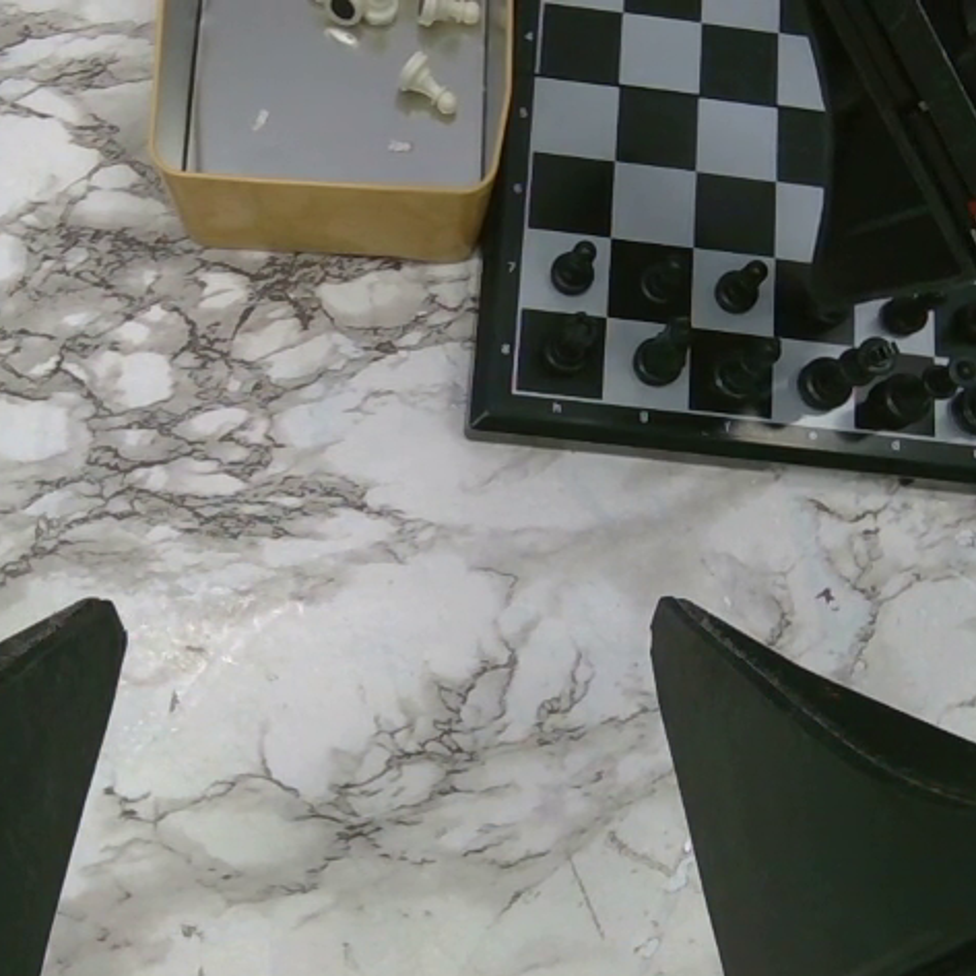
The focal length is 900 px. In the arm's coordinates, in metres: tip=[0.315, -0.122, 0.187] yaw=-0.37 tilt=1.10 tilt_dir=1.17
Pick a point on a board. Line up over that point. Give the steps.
Board: at (665, 143)
Where the gripper would land: (372, 667)
Error right in the picture ≈ 0.110 m
Error up in the picture ≈ 0.196 m
Picture right, in the arm's axes = (cos(yaw), sin(yaw)) = (cos(-0.37), sin(-0.37)) = (0.932, -0.362)
Picture up, in the arm's axes = (-sin(yaw), cos(yaw)) = (0.362, 0.932)
Move = error right · picture right + error up · picture up = 0.110 · (0.932, -0.362) + 0.196 · (0.362, 0.932) = (0.173, 0.143) m
New position = tip + move = (0.315, -0.122) + (0.173, 0.143) = (0.488, 0.021) m
Length of the move = √(0.173² + 0.143²) = 0.224 m
Lined up before moving (within 0.02 m)? 0.224 ≥ 0.02, so no
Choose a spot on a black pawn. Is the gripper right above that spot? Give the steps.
Black pawn: at (574, 267)
Where the gripper would land: (372, 667)
Error right in the picture ≈ 0.071 m
Error up in the picture ≈ 0.139 m
Picture right, in the arm's axes = (cos(yaw), sin(yaw)) = (cos(-0.37), sin(-0.37)) = (0.932, -0.362)
Picture up, in the arm's axes = (-sin(yaw), cos(yaw)) = (0.362, 0.932)
Move = error right · picture right + error up · picture up = 0.071 · (0.932, -0.362) + 0.139 · (0.362, 0.932) = (0.116, 0.104) m
New position = tip + move = (0.315, -0.122) + (0.116, 0.104) = (0.431, -0.018) m
Length of the move = √(0.116² + 0.104²) = 0.156 m
Lined up (within 0.02 m)? 0.156 ≥ 0.02, so no
